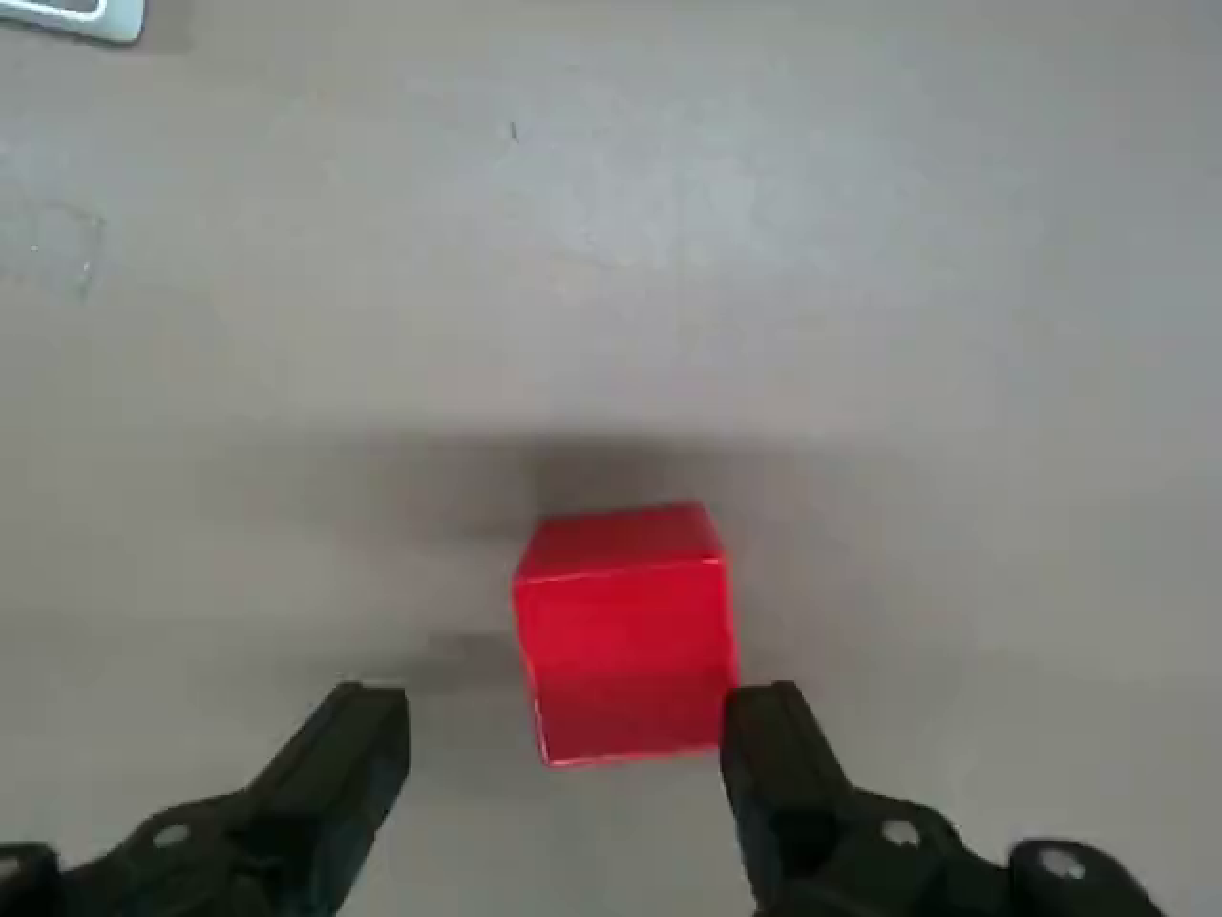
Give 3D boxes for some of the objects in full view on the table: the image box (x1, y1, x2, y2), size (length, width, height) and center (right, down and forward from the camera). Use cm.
1. red cube: [514, 504, 737, 766], [4.6, 4.5, 5.2], [0.4, 3.9, 18.5] cm

